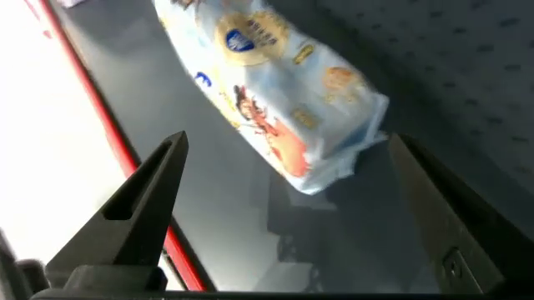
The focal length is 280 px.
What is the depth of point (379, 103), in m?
0.19
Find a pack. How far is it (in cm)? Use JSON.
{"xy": [275, 92], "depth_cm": 19.2}
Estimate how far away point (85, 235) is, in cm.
7.7
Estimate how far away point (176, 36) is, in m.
0.24
